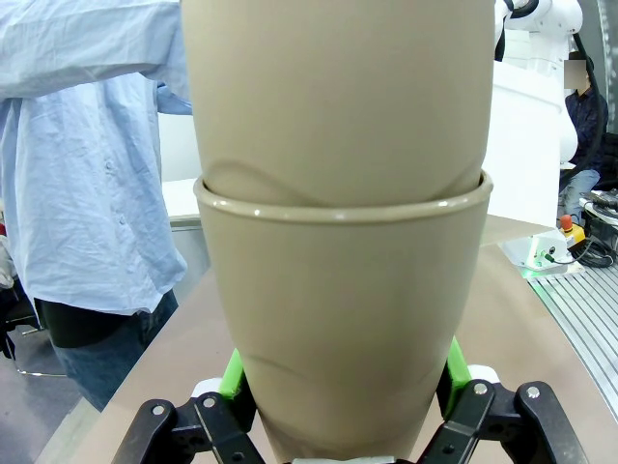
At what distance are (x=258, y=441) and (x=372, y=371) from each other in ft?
0.979

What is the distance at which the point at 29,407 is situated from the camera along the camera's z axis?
52.95 inches

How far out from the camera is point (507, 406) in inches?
3.25

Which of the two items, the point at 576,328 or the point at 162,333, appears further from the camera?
the point at 576,328

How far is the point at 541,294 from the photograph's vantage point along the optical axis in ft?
2.376

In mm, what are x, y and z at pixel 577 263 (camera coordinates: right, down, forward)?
(788, 75, 815)

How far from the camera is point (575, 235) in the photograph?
0.853m

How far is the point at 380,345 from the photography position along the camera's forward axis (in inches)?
3.08

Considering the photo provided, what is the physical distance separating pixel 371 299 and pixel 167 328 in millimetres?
524

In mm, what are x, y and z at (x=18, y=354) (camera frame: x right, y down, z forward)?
(-2078, 830, 1763)

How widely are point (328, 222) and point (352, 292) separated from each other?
1.6cm

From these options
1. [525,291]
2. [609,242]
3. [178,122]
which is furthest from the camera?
[178,122]

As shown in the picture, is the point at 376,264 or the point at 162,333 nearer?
the point at 376,264

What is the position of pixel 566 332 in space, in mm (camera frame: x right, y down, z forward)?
(538, 198, 577)

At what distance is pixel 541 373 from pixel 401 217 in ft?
1.351

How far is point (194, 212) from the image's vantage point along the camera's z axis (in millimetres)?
1171

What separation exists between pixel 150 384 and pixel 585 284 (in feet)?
3.273

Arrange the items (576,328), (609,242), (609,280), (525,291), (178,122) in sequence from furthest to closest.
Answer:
1. (178,122)
2. (609,242)
3. (609,280)
4. (576,328)
5. (525,291)

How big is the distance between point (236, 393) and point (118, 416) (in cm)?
36.0

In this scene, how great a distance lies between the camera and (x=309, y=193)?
2.53 inches

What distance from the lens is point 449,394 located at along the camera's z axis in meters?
0.101

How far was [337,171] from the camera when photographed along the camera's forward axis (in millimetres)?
62

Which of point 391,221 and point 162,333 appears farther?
point 162,333
